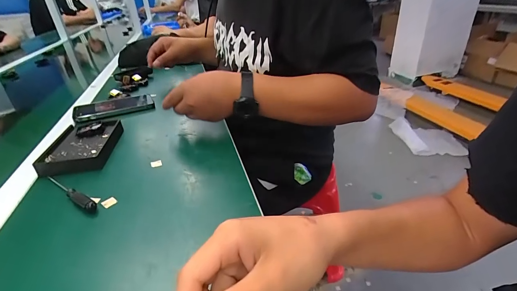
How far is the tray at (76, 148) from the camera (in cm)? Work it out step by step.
Edge pixels: (37, 173), (120, 120)
Real span: about 16.5 cm
Span in the image = sqrt((120 - 37)^2 + (173 - 120)^2) = 98 px
Focal length: about 270 px
Distance = focal length * real span / span in the image = 270 * 16.5 / 98 = 45.5 cm
